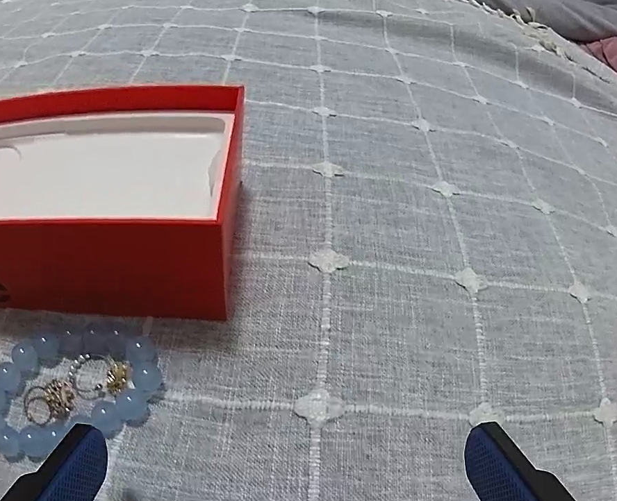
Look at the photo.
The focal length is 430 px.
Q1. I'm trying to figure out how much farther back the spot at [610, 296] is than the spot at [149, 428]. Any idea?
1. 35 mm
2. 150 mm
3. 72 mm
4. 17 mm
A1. 3. 72 mm

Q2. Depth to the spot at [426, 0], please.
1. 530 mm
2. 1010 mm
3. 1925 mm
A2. 1. 530 mm

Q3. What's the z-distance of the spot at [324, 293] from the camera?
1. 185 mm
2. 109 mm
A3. 1. 185 mm

